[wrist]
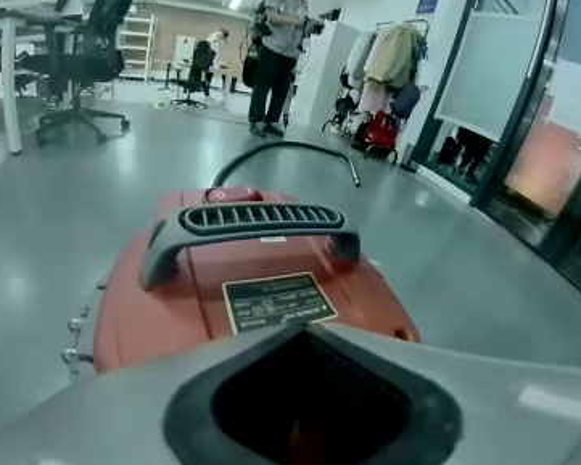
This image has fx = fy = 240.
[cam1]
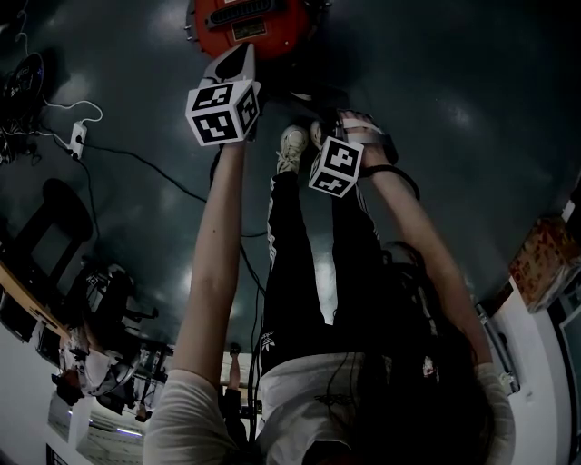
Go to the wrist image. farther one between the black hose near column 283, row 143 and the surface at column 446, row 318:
The black hose near column 283, row 143.
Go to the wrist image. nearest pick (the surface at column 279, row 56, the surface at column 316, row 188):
The surface at column 316, row 188.
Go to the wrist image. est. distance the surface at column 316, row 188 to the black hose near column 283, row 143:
0.73 m.
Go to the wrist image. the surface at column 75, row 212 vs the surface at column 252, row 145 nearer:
The surface at column 75, row 212.
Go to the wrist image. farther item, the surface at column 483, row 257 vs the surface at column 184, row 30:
The surface at column 184, row 30.
